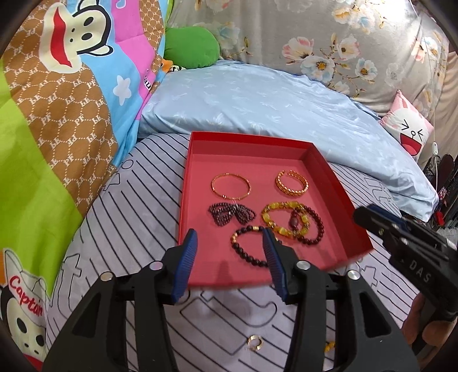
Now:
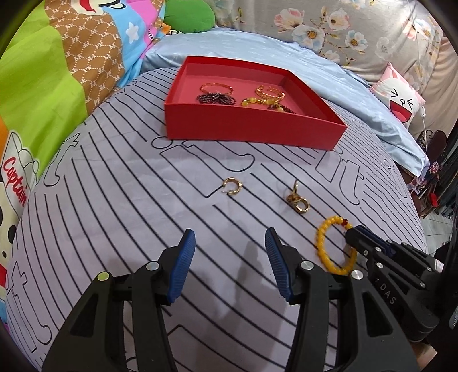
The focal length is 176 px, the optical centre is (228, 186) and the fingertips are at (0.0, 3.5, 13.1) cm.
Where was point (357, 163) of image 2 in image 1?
[374, 265]
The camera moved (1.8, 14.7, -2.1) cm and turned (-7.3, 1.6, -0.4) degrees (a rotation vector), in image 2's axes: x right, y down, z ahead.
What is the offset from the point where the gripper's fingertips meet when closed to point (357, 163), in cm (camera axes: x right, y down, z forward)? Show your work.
In image 1: (374, 265)
Lens distortion: too large to triangulate
Estimated depth: about 24.2 cm
Right of the camera: about 22.2 cm
Down from the camera: about -3.9 cm
From the fingertips = (right, down, depth) - fingertips = (22.2, -3.9, 24.2) - (0.0, 3.5, 13.1) = (22.2, -7.4, 11.1) cm
If I closed now, would that point be between the fingertips? no
